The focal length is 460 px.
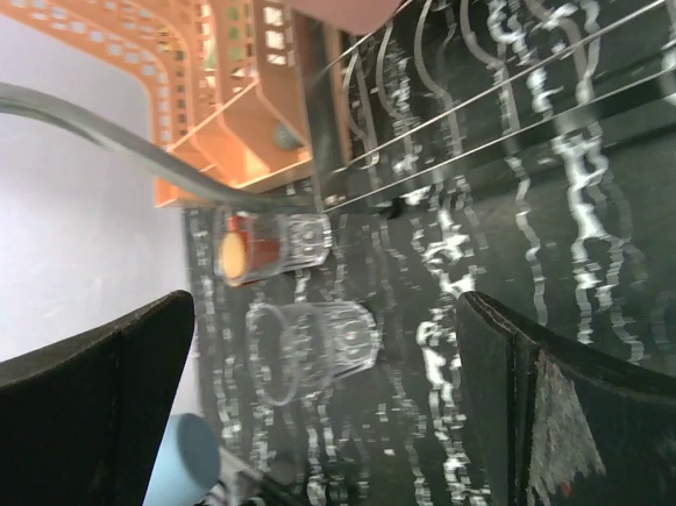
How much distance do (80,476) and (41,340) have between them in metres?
0.775

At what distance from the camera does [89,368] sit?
0.285 ft

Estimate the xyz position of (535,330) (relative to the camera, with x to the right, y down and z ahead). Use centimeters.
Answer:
(4.5, 1.8, 10.3)

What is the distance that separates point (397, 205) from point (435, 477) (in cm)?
21.9

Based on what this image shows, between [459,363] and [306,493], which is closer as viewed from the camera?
[459,363]

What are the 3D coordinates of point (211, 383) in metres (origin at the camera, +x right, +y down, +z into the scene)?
(-0.208, 0.214, 0.759)

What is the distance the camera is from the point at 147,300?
81.9cm

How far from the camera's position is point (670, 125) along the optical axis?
0.216m

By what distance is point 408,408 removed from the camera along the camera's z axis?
0.381 metres

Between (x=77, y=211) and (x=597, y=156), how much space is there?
2.545ft

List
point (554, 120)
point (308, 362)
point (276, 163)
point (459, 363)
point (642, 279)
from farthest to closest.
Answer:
point (276, 163), point (308, 362), point (459, 363), point (642, 279), point (554, 120)

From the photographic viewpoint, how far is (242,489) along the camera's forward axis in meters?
0.658

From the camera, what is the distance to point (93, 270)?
0.775 m

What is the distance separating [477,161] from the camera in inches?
9.17

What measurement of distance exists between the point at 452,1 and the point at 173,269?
68.5 cm

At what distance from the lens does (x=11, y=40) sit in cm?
72.6

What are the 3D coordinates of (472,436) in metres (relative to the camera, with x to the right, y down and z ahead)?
(0.098, 0.133, 0.328)

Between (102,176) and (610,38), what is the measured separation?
0.780 m

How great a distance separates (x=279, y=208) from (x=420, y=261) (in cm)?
11.9

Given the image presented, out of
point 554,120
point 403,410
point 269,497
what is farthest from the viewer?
point 269,497

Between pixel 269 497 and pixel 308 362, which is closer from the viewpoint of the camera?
pixel 308 362

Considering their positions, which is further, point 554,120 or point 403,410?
point 403,410

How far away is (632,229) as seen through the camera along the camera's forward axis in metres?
0.234
